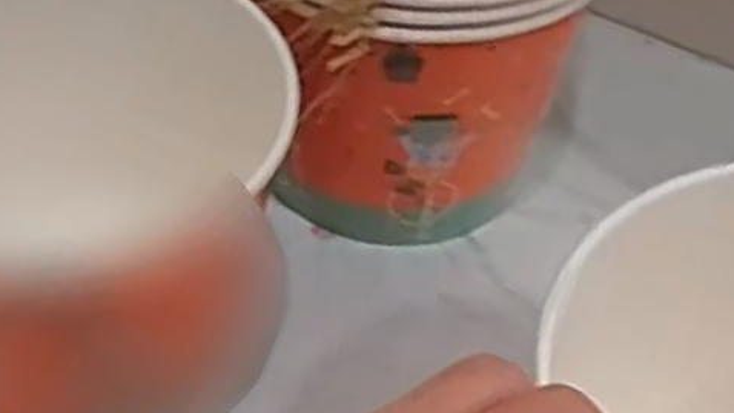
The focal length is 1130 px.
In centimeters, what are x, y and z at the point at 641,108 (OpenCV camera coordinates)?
(13.9, -5.1, 60.0)

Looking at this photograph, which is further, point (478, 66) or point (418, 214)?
point (418, 214)

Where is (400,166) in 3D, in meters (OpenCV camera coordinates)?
(0.013, -0.017, 0.478)

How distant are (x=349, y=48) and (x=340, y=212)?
0.123 metres

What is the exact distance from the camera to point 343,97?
0.457m

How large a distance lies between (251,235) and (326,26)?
0.095 metres

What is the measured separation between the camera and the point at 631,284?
0.428 m

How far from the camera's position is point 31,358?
0.423 meters

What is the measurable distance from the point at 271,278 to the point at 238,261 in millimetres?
18

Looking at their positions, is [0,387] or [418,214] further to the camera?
[418,214]

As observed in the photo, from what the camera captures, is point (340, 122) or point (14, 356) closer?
point (14, 356)

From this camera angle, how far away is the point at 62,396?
43.1cm

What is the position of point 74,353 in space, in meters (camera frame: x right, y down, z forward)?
(-0.112, 0.057, 0.431)

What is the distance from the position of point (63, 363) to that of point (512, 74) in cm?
20.8

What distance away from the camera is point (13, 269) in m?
0.416

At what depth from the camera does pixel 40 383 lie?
426 millimetres

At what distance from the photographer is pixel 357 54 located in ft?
1.375

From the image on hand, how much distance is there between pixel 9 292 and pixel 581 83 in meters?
0.327

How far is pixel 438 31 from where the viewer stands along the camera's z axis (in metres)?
0.418

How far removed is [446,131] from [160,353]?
0.477 ft

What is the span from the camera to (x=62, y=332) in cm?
42.7
